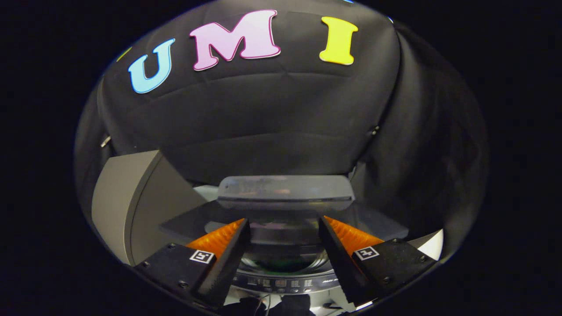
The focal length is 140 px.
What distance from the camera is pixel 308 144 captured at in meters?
0.785

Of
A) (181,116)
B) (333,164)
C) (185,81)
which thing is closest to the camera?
(185,81)

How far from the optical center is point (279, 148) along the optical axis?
78.4 cm

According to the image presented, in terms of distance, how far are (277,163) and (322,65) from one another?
0.673 meters

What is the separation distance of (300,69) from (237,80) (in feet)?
0.849

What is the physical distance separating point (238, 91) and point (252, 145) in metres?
0.334

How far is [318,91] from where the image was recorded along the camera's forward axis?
54.1 cm

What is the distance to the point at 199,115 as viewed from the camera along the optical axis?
563 millimetres

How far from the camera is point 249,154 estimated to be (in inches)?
31.43

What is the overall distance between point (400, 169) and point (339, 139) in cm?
40.6

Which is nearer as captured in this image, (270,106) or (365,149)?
(270,106)

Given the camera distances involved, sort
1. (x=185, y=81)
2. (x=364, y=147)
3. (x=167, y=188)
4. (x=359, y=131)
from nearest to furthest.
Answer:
(x=167, y=188) < (x=185, y=81) < (x=359, y=131) < (x=364, y=147)

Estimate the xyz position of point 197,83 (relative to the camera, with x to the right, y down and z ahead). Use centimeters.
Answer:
(-37.1, -39.3, 43.4)

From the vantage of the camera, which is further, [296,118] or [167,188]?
[296,118]

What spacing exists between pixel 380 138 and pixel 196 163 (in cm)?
115.9

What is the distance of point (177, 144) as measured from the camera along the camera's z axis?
2.195 feet

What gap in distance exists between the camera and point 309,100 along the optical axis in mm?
574

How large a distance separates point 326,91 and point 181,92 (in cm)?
65.8

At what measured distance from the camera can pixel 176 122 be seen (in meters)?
0.560

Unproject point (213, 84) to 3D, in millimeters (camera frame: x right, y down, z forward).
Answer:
(-297, -382, 456)

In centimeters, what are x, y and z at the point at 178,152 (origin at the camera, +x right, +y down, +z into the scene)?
(-65.6, -7.8, 71.9)

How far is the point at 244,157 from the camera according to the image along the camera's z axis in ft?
2.682

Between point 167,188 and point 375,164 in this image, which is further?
point 375,164
